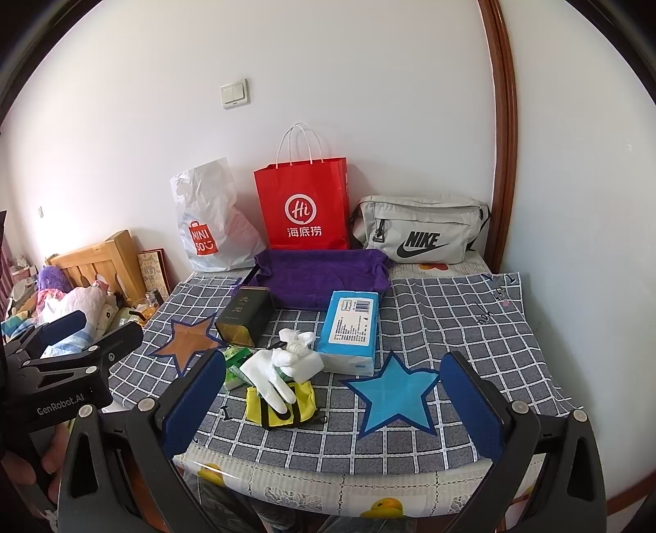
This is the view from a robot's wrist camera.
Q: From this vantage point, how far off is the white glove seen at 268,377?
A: 35.0 centimetres
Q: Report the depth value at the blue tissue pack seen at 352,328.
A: 41.2 centimetres
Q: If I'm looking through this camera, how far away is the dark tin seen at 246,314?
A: 45.6 centimetres
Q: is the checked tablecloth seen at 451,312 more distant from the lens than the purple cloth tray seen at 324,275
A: no
